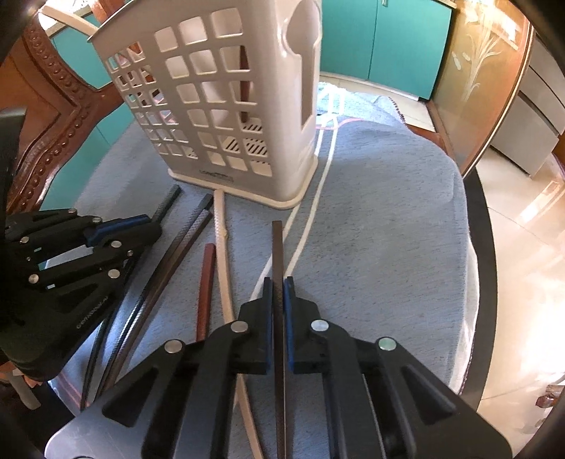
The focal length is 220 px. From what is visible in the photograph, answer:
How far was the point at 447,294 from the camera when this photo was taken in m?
0.10

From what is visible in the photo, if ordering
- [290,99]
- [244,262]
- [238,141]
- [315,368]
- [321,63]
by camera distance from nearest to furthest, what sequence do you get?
1. [315,368]
2. [290,99]
3. [238,141]
4. [244,262]
5. [321,63]

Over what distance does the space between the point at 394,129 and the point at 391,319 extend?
157mm

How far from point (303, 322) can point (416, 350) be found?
0.08 meters

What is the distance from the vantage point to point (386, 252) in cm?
12.4

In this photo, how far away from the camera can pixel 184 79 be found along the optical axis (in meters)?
0.08

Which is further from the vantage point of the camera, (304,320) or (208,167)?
(208,167)

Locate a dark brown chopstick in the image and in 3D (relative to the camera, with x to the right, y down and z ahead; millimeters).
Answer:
(277, 247), at (-1, 11, 134)

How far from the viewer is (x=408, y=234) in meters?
0.13

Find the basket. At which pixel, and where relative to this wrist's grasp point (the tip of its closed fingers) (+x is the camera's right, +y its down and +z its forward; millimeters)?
(226, 106), offset (-27, -96, -39)

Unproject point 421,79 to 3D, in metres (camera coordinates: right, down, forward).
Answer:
(0.823, -0.864, 0.823)

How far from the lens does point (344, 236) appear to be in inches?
5.21

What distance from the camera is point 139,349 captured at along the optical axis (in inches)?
4.14

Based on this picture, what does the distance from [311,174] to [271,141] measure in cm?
5.7

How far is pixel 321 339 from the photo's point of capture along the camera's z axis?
0.235 ft

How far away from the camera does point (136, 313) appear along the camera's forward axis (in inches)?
4.57

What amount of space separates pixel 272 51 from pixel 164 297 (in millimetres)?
146

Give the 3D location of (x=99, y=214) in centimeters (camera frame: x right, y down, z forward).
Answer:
(-17.6, -1.5, 15.8)

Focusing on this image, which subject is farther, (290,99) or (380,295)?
(380,295)
